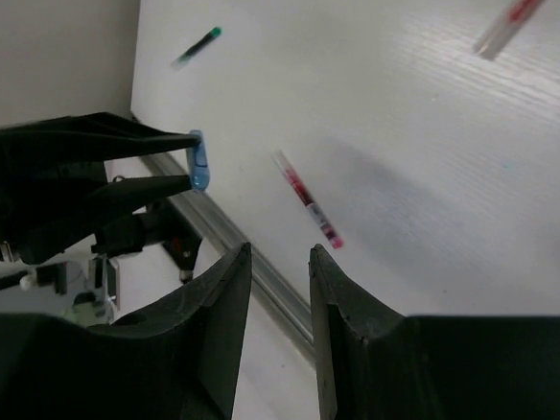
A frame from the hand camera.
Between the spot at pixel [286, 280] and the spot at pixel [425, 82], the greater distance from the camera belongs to the spot at pixel [286, 280].
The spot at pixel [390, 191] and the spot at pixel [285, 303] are 8.8in apart.
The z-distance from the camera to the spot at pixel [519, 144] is 10.4in.
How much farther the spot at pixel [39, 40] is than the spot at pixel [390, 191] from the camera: 12.6in.
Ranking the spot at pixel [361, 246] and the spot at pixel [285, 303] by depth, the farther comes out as the spot at pixel [285, 303].
